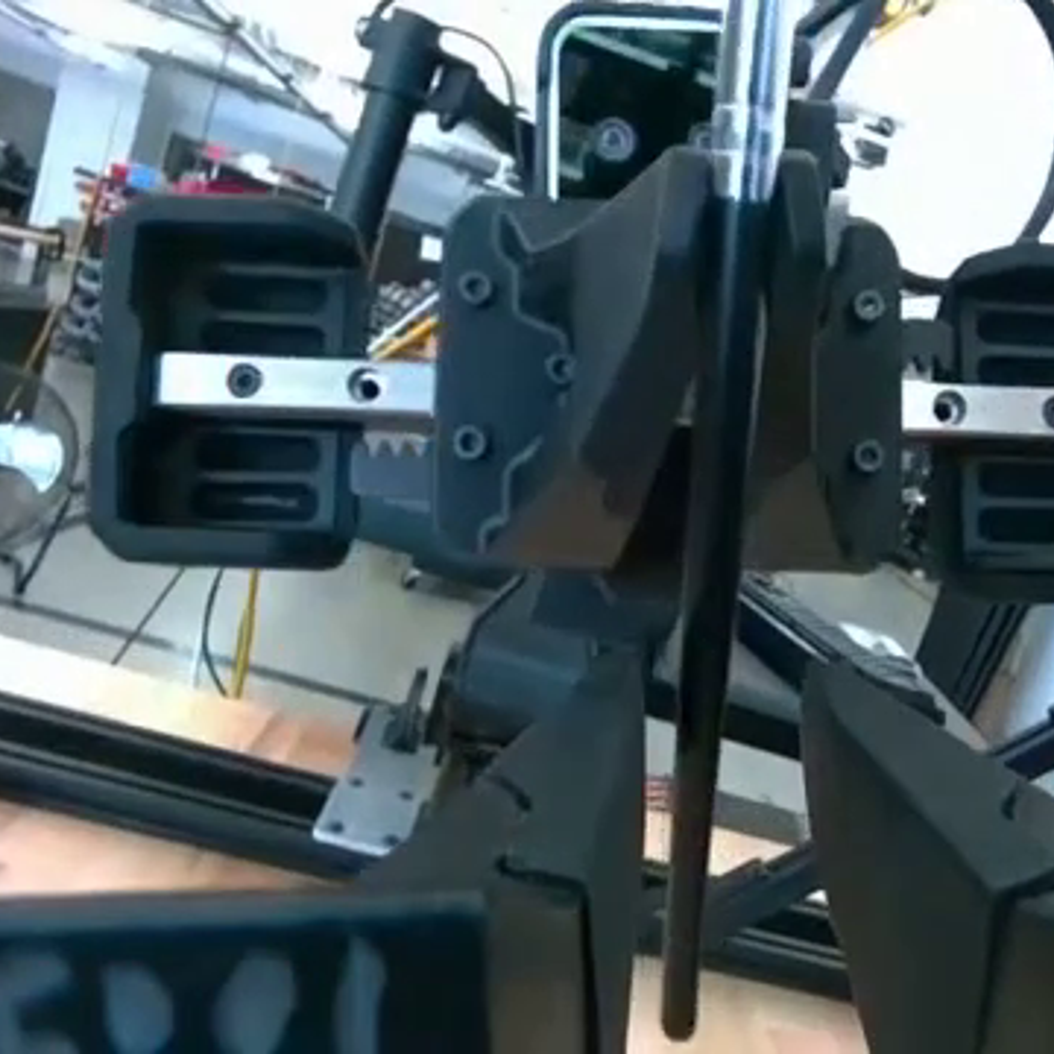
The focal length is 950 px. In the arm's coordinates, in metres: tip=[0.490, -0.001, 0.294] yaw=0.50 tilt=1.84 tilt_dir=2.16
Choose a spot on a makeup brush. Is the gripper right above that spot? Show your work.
Makeup brush: at (701, 674)
Where the gripper would land: (737, 700)
Error right in the picture ≈ -0.005 m
Error up in the picture ≈ 0.004 m
Picture right, in the arm's axes = (cos(yaw), sin(yaw)) = (cos(0.50), sin(0.50)) = (0.878, 0.479)
Picture up, in the arm's axes = (-sin(yaw), cos(yaw)) = (-0.479, 0.878)
Move = error right × picture right + error up × picture up = -0.005 × (0.878, 0.479) + 0.004 × (-0.479, 0.878) = (-0.006, 0.001) m
Target = tip + move = (0.490, -0.001) + (-0.006, 0.001) = (0.484, 0.000) m
Length of the move = √((-0.006)² + 0.001²) = 0.006 m
Lined up (within 0.02 m)? 0.006 < 0.02, so yes
